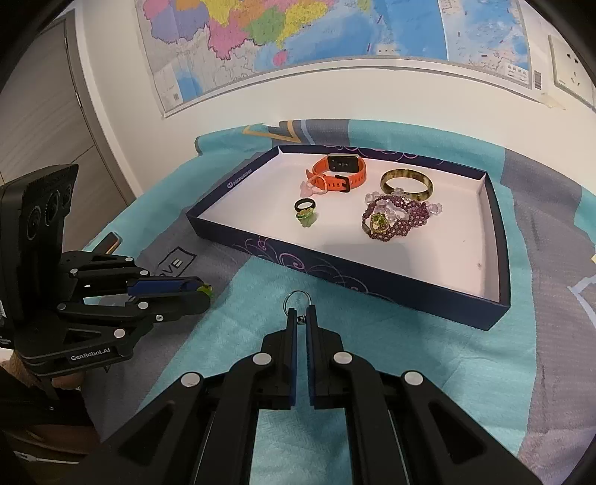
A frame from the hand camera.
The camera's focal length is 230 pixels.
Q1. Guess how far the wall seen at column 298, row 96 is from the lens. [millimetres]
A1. 341

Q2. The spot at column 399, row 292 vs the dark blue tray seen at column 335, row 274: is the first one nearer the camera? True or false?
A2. true

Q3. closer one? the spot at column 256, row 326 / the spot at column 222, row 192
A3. spot at column 256, row 326

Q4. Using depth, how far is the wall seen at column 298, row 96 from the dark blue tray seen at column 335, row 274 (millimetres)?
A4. 358

